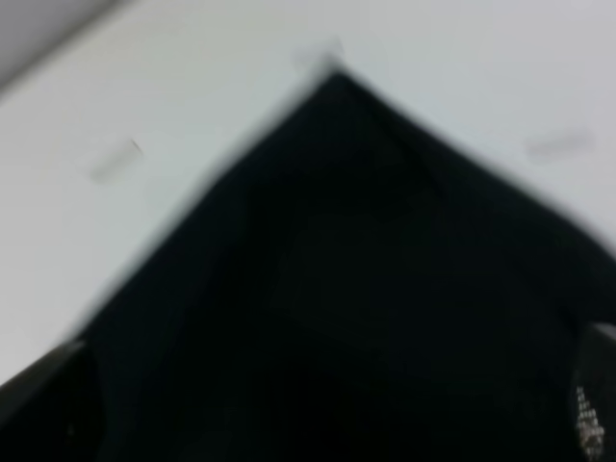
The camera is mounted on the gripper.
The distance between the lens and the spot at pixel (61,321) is 292 millimeters.
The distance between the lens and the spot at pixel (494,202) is 284 millimeters.
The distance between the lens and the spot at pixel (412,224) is 286 millimeters.
